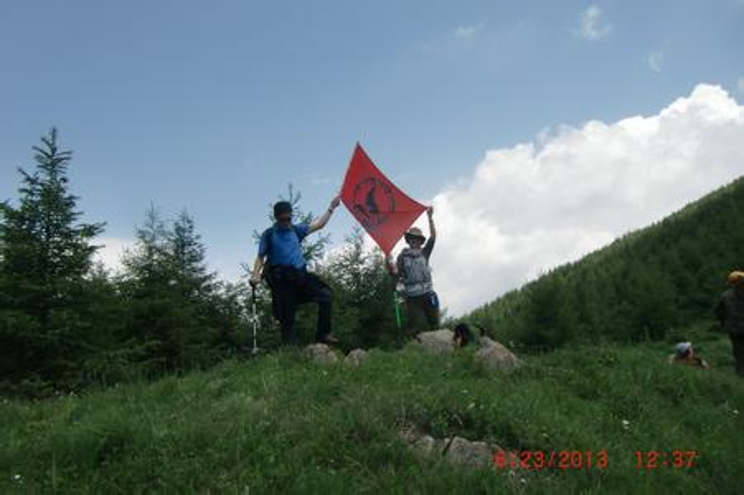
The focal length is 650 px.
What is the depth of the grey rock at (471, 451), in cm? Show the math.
Endpoints: (446, 448), (493, 457)
Real size ≈ 36.0 cm
Apparent size = √((493 - 446)² + (457 - 448)²) = 48 px
Distance from the camera = focal length × real size / apparent size = 650 × 36.0 / 48 = 487.5 cm
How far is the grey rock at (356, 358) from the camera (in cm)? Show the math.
Endpoints: (344, 361), (368, 353)
Real size ≈ 32.6 cm
Apparent size = √((368 - 344)² + (361 - 353)²) = 25 px
Distance from the camera = focal length × real size / apparent size = 650 × 32.6 / 25 = 847.6 cm
